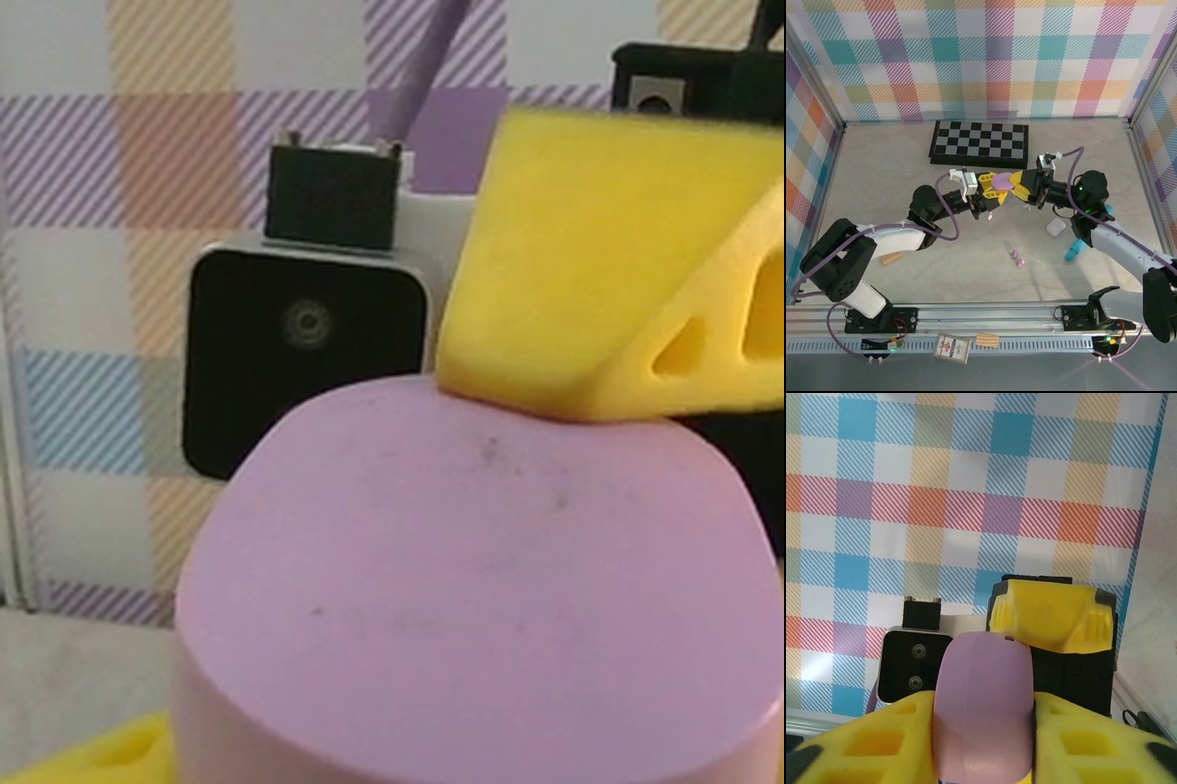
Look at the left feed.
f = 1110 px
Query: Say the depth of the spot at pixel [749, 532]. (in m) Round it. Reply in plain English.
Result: The spot at pixel [749, 532] sits about 0.08 meters away.
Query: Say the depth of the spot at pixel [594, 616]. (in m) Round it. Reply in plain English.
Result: The spot at pixel [594, 616] sits about 0.07 meters away.
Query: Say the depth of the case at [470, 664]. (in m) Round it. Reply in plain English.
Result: The case at [470, 664] sits about 0.06 meters away.
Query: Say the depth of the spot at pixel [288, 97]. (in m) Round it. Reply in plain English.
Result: The spot at pixel [288, 97] sits about 0.70 meters away.
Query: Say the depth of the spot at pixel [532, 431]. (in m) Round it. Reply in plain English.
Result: The spot at pixel [532, 431] sits about 0.09 meters away.
